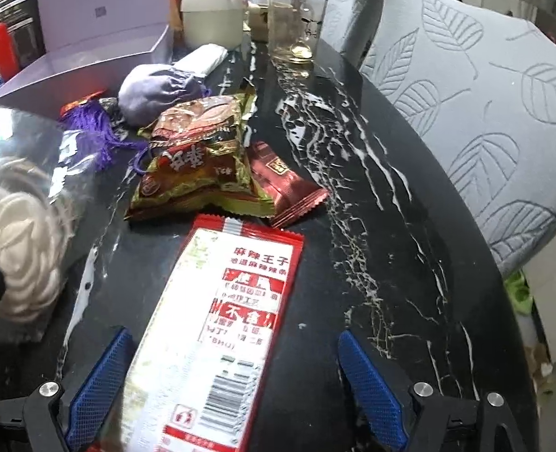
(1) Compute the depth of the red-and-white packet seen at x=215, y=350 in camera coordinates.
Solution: roughly 10.4cm
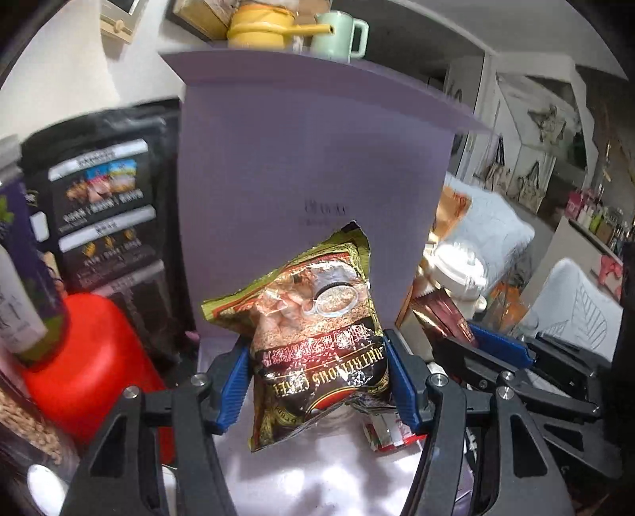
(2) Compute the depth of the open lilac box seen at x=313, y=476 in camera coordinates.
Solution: roughly 16.9cm
